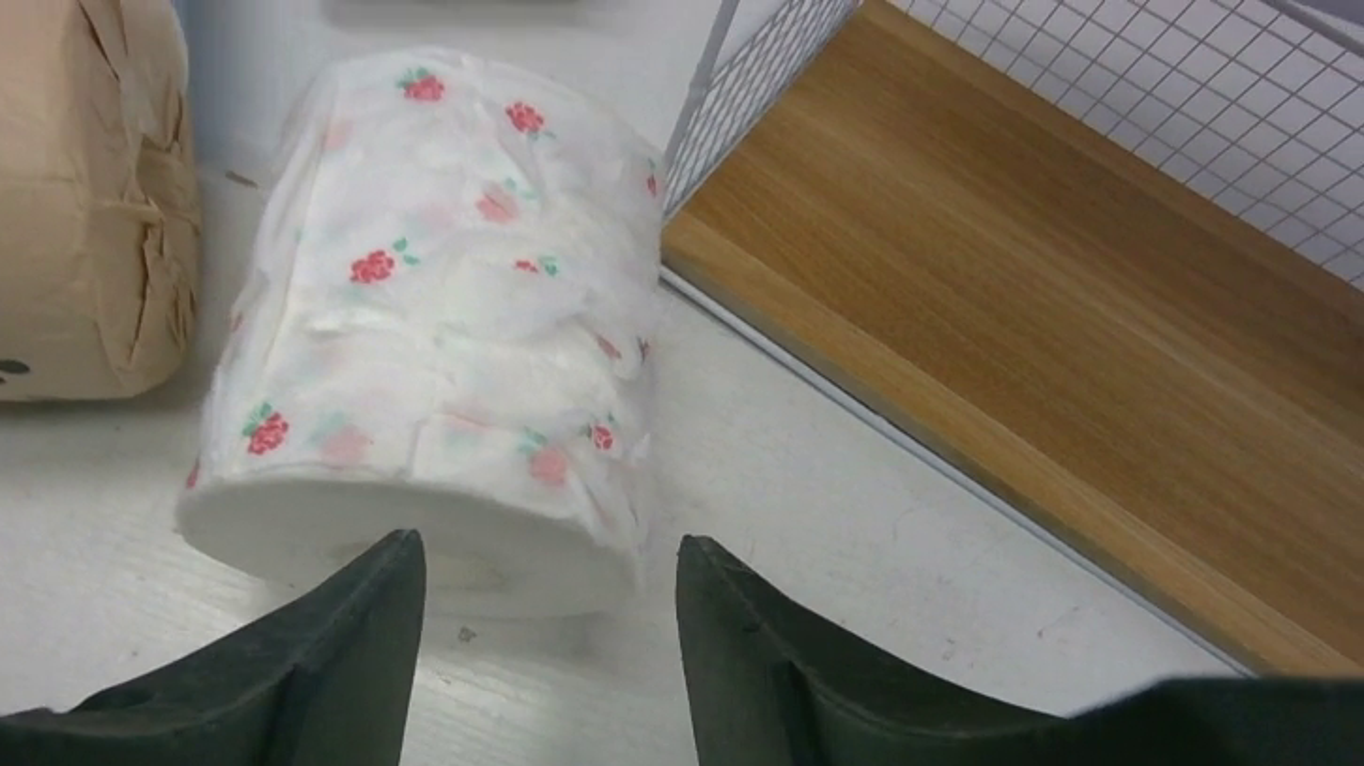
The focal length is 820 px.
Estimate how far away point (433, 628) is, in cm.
24.4
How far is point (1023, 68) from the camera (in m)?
0.369
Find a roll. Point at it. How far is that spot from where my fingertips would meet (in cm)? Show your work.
Where the fingertips would meet: at (548, 549), depth ≈ 14.9 cm
Roll: at (429, 398), depth ≈ 15.9 cm
Forward = object depth - fingertip depth = 15.9 - 14.9 = 1.0 cm
Right of the fingertips ≈ -2.3 cm
Down from the fingertips ≈ -2.8 cm
Straight-line distance = sqrt(forward^2 + right^2 + down^2) = sqrt(1.0^2 + (-2.3)^2 + (-2.8)^2) = 3.8 cm
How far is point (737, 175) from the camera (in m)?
0.314
